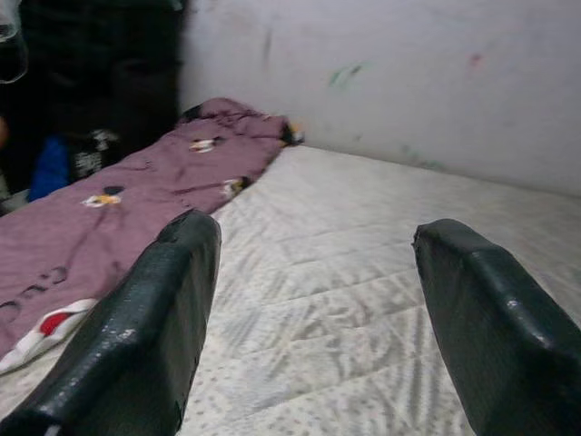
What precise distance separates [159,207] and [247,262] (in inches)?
11.28

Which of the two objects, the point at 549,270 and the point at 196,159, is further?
the point at 196,159

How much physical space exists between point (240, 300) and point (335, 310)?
17.7 cm

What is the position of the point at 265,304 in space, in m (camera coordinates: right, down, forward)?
(-0.043, 0.166, 0.684)

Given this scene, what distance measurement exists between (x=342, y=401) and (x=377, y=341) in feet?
0.440

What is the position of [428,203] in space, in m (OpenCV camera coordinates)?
(0.422, -0.032, 1.128)

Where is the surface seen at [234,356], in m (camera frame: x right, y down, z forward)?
(-0.084, 0.221, 0.578)

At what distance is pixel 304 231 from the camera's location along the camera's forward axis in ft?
3.042

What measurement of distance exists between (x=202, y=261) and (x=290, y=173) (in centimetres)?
117.5

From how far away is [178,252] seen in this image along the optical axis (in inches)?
2.86

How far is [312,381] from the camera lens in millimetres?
547

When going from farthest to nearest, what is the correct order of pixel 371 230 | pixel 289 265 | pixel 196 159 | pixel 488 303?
1. pixel 196 159
2. pixel 371 230
3. pixel 289 265
4. pixel 488 303

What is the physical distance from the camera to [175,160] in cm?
118.9

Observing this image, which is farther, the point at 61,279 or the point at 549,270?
the point at 549,270

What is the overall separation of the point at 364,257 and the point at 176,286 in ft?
2.654

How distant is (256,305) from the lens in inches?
26.76

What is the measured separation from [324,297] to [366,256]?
0.182 meters

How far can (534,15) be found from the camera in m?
1.130

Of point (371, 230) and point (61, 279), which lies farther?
point (371, 230)

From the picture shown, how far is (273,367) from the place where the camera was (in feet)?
1.854

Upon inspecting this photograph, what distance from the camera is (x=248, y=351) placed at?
0.587m

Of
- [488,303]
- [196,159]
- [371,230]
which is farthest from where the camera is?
[196,159]

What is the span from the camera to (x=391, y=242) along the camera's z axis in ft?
2.981
